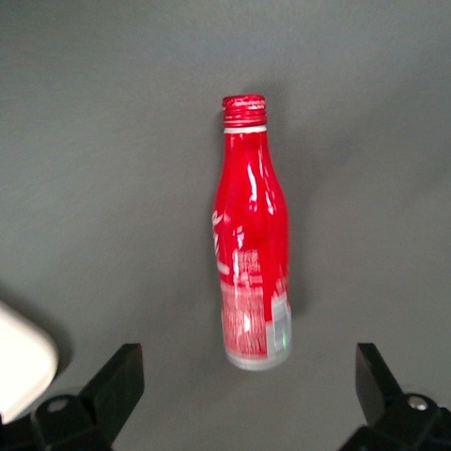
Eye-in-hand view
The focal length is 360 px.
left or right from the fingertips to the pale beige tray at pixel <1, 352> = left
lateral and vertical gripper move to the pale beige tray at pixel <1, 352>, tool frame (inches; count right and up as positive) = -7.3, -2.1
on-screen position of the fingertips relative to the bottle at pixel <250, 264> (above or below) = below
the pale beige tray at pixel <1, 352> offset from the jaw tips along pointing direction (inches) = 3.9
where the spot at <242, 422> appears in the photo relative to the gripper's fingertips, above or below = below
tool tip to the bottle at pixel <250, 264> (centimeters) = 7.8
